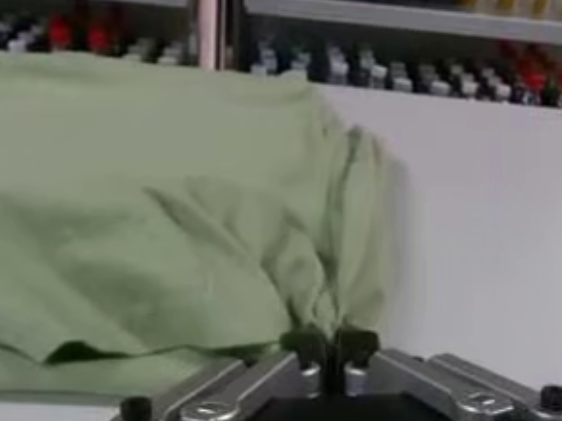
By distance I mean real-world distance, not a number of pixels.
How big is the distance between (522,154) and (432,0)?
0.976m

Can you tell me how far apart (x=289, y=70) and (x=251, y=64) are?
0.275ft

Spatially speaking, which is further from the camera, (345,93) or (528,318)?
(345,93)

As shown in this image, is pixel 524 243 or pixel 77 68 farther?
pixel 77 68

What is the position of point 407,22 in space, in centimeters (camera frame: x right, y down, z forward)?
(25.3, -37.3, 126.8)

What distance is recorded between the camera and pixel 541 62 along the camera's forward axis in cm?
149.3

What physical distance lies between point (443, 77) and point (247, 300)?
1.304 m

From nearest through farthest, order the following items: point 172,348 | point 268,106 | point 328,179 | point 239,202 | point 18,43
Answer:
point 172,348
point 239,202
point 328,179
point 268,106
point 18,43

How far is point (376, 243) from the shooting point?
289mm

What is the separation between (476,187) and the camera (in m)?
0.364

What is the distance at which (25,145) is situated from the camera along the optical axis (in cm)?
36.3

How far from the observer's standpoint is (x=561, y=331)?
25.1 cm

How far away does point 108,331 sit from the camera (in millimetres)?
230

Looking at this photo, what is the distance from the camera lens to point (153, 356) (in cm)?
24.6

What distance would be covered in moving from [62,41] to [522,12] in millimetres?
931

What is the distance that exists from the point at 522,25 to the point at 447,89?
19.3 cm

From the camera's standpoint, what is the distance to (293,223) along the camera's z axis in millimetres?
302

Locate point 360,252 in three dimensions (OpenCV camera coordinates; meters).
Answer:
(0.036, 0.019, 0.280)

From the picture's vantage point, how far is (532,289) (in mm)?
277

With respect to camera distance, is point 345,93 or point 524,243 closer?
point 524,243

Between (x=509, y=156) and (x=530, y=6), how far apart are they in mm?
1014

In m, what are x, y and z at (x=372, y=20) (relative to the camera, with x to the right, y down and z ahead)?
(0.183, -0.374, 1.267)

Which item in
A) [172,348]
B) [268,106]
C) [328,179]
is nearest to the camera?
[172,348]
